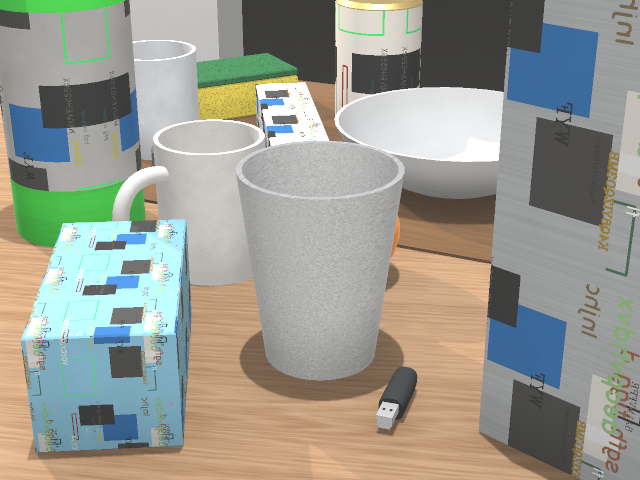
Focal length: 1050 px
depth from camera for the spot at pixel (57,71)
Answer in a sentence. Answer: The camera is separated from the spot at pixel (57,71) by 641 mm.
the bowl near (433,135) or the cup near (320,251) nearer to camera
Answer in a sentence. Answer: Of the two, the bowl near (433,135) and the cup near (320,251), the one nearest the camera is the cup.
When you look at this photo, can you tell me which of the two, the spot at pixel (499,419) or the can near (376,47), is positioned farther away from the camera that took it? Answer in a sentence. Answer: Between the spot at pixel (499,419) and the can near (376,47), the one lying at greater depth is the can near (376,47).
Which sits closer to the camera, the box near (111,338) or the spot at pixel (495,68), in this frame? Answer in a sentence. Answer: Depth-wise, of the box near (111,338) and the spot at pixel (495,68), the nearer is the box near (111,338).
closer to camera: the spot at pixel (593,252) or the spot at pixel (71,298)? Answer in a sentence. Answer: The spot at pixel (593,252) and the spot at pixel (71,298) differ in depth, and the closer of them is the spot at pixel (593,252).
